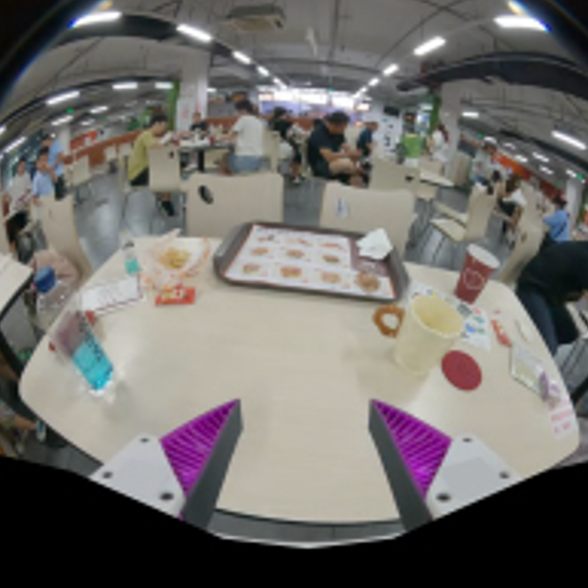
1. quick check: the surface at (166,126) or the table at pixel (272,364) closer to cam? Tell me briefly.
The table at pixel (272,364), it seems.
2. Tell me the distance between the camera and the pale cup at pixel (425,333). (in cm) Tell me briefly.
About 32.7 centimetres.
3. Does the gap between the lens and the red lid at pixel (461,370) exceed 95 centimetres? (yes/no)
No.
